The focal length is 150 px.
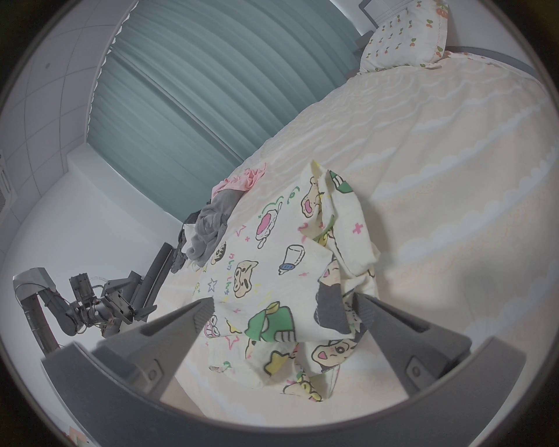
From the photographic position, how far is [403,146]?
0.498 feet

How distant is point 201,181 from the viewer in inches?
69.64

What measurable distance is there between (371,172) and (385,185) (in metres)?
0.035

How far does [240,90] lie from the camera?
1.060 m

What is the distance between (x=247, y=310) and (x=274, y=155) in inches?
21.47

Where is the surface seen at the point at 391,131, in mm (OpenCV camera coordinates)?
(180, -147, 182)

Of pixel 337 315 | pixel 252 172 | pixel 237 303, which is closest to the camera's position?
pixel 337 315

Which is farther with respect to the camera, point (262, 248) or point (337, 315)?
point (262, 248)

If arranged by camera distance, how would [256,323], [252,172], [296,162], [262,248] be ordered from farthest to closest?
1. [252,172]
2. [296,162]
3. [262,248]
4. [256,323]

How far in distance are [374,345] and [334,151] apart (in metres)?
0.302

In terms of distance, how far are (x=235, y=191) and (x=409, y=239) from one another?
525 mm

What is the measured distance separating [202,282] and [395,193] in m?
0.305

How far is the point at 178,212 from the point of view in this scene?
7.117ft

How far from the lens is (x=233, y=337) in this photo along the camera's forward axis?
0.460 ft

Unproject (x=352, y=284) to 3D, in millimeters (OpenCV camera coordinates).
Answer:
(47, 39, 87)

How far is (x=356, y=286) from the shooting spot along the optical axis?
87 millimetres

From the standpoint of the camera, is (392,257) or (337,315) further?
(392,257)

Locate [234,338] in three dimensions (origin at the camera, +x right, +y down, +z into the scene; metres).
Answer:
(-0.050, 0.128, 0.139)

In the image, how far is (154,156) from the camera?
58.83 inches

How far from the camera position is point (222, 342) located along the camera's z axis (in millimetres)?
149

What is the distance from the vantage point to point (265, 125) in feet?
4.234

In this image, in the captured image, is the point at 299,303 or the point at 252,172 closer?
the point at 299,303

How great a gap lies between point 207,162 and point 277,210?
1.766 meters
